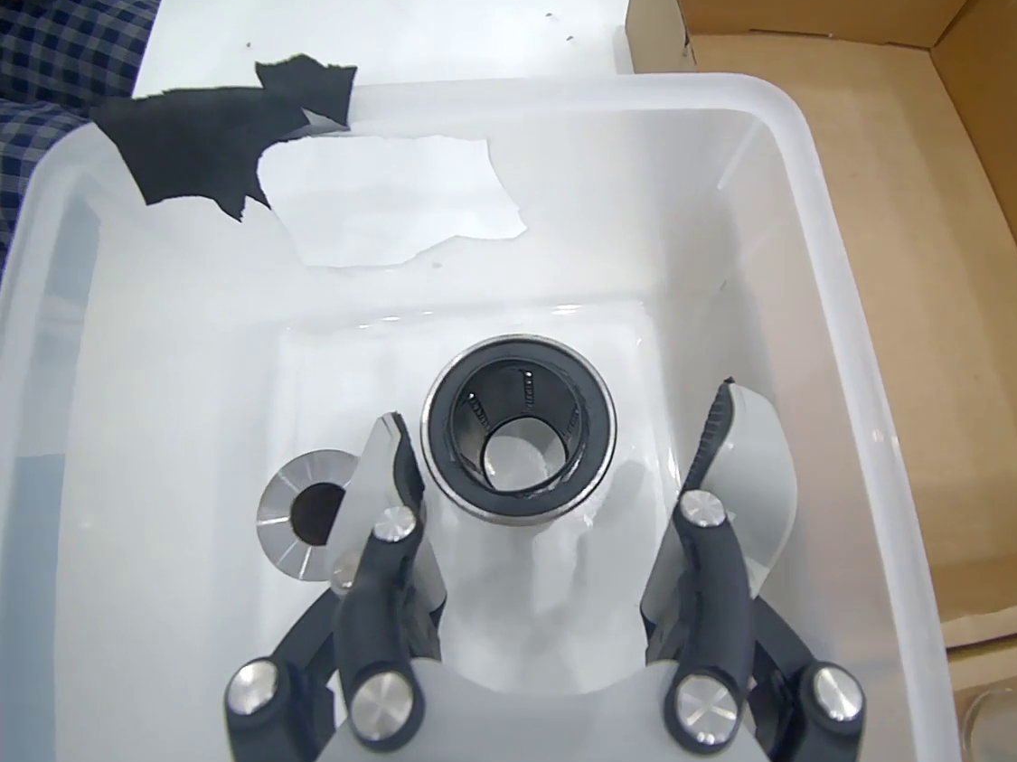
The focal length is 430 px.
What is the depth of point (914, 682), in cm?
7.6
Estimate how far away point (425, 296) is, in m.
0.183
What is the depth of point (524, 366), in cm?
11.9
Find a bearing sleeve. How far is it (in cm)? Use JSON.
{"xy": [523, 431], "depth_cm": 18.3}
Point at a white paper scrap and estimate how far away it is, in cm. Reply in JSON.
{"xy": [388, 202], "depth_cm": 13.1}
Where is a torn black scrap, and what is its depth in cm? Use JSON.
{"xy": [210, 143], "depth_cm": 10.6}
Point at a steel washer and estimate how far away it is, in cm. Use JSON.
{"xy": [303, 512], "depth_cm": 12.6}
